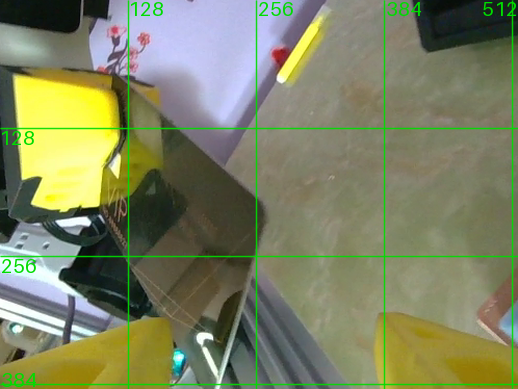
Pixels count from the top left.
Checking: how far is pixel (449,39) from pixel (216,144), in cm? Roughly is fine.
about 52 centimeters
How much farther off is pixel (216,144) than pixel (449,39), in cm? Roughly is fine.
about 47 centimeters
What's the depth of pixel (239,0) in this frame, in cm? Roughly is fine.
about 70 centimeters
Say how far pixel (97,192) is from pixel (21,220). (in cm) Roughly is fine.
about 3 centimeters
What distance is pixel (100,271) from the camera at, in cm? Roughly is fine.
about 39 centimeters
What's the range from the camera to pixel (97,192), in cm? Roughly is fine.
about 16 centimeters
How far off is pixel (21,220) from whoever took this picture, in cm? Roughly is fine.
about 16 centimeters
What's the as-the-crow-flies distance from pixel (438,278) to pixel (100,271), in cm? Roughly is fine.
about 30 centimeters
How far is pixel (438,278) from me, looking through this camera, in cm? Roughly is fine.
about 24 centimeters
